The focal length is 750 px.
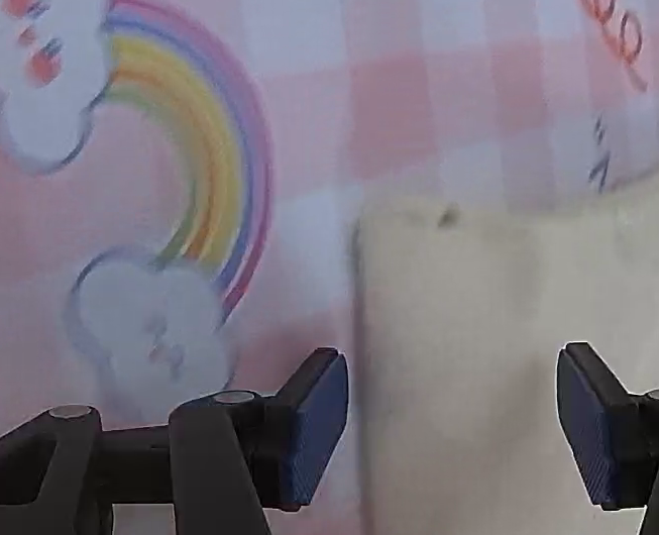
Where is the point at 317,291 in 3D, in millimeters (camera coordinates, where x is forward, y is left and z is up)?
(165, 3, -5)

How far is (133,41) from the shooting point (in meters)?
0.130

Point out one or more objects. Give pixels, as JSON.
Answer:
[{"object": "cream-white cloth", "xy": [560, 324]}]

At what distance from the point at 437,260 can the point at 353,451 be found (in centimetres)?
5.1

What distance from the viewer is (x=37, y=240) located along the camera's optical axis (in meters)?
0.123

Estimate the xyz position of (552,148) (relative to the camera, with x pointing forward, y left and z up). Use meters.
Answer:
(0.220, -0.067, 0.036)

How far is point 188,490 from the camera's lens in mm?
84

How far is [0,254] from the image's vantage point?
0.119 metres

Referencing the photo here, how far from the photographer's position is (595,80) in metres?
0.234

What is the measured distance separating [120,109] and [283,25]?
4.1cm

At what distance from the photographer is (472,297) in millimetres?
188

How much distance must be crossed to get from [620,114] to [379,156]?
0.394 feet

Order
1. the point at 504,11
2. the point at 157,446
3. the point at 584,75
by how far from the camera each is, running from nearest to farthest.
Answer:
1. the point at 157,446
2. the point at 504,11
3. the point at 584,75

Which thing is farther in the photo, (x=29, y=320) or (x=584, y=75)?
(x=584, y=75)

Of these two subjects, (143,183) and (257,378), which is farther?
(257,378)

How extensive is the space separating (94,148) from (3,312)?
0.107ft

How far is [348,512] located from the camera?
176mm

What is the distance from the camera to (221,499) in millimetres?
82
